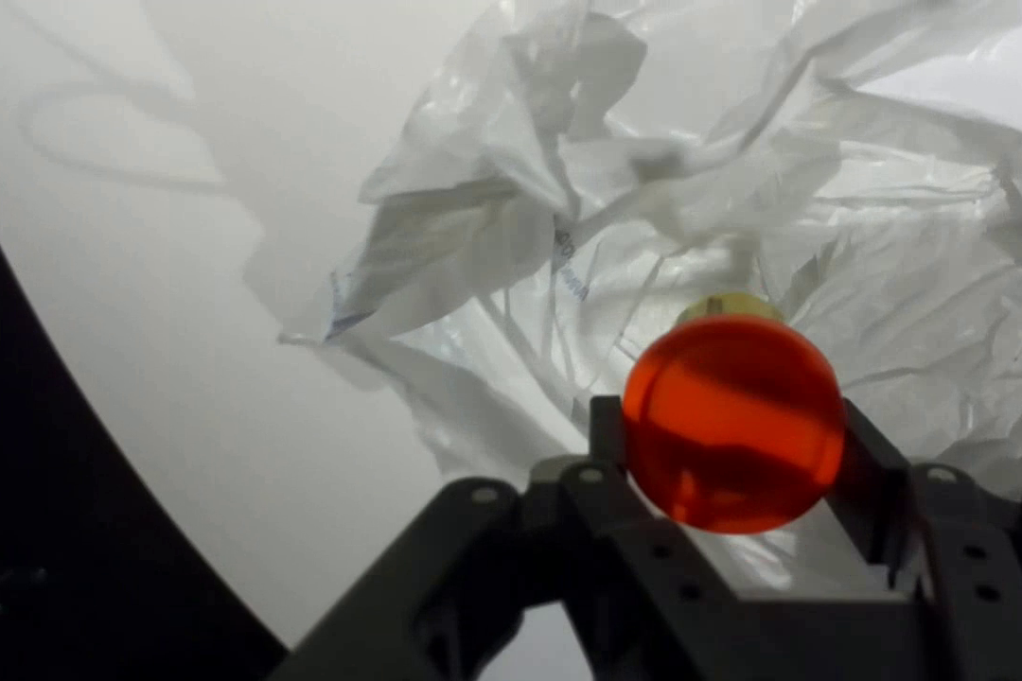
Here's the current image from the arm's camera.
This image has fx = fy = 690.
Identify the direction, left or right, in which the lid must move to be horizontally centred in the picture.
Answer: Left
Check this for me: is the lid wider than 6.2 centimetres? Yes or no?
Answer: No
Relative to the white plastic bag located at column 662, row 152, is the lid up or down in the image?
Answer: Down
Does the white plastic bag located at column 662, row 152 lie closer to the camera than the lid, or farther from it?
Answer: Farther
